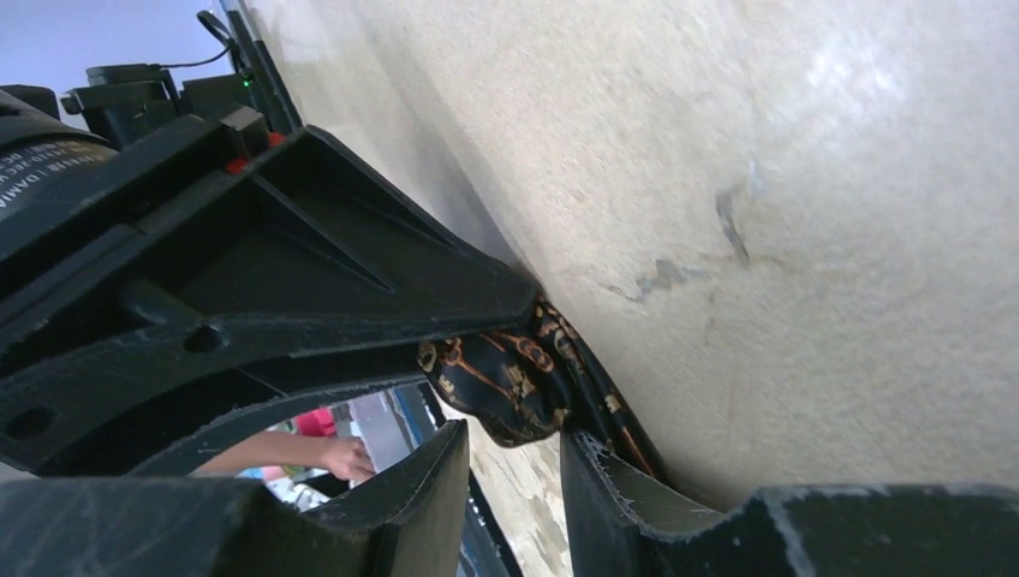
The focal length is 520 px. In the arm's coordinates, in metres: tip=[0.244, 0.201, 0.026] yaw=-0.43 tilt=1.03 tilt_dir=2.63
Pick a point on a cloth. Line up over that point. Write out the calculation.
Cloth: pixel (522, 378)
Going straight down, the gripper lands at: (510, 424)
Error right in the image ≈ 0.002 m
Error up in the image ≈ 0.018 m
Image right, in the arm's axes = (cos(yaw), sin(yaw)) = (cos(-0.43), sin(-0.43)) = (0.909, -0.417)
Image up, in the arm's axes = (-sin(yaw), cos(yaw)) = (0.417, 0.909)
Move = error right · image right + error up · image up = 0.002 · (0.909, -0.417) + 0.018 · (0.417, 0.909) = (0.009, 0.016) m
Goal = tip + move = (0.244, 0.201) + (0.009, 0.016) = (0.253, 0.217) m
Distance to move = √(0.009² + 0.016²) = 0.018 m
Lined up before the move (within 0.02 m)? 0.018 < 0.02, so yes
